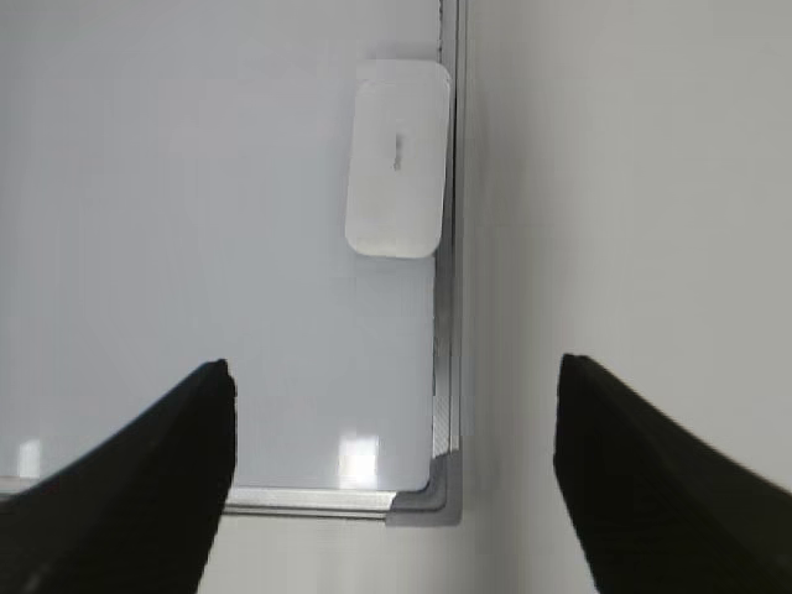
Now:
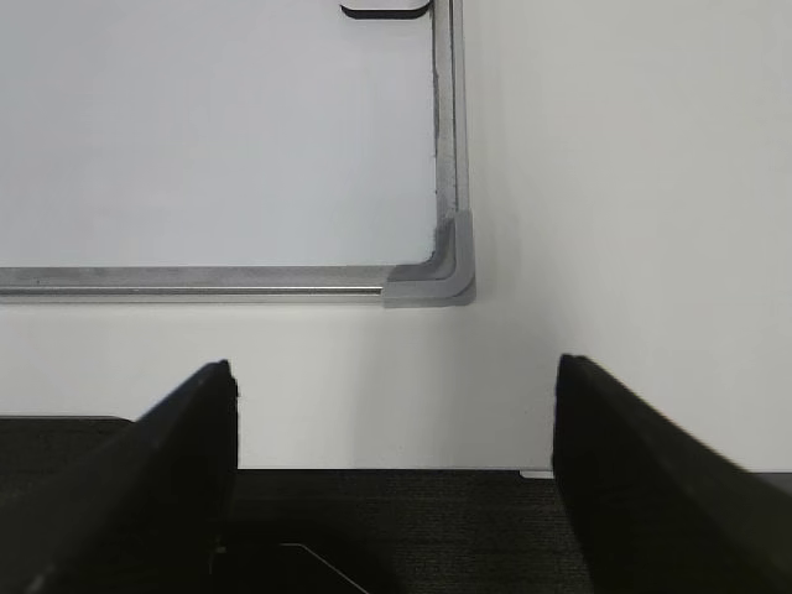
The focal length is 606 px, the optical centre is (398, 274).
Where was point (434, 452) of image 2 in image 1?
out of view
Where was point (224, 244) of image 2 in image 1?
[261, 465]
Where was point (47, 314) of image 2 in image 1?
hidden
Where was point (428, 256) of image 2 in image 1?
[424, 484]
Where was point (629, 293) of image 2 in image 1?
hidden
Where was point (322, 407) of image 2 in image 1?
out of view
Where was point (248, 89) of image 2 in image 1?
[275, 318]
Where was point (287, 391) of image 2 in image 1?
[315, 587]
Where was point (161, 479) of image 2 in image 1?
on the gripper
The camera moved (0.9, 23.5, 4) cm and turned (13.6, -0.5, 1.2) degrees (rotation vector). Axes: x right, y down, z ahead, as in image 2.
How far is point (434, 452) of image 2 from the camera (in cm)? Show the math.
Match in image 1: out of view, so can't triangulate
Depth ≈ 28.7 cm
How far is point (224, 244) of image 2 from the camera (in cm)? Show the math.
Match in image 1: (261, 465)
Lens distortion: small
Without the rotation = (261, 465) rotated by (-13.6, 0.5, -1.2) degrees = (257, 642)
Disparity in y = 642 − 244 = 398 px
Pixels from centre = 642 − 274 = 368 px
Depth = (focal length × move down − pixels from centre × move ahead) ÷ disparity = (606 × 23.5 − 368 × 4) ÷ 398 = (14241 − 1472) ÷ 398 = 12769 ÷ 398 = 32.1 cm
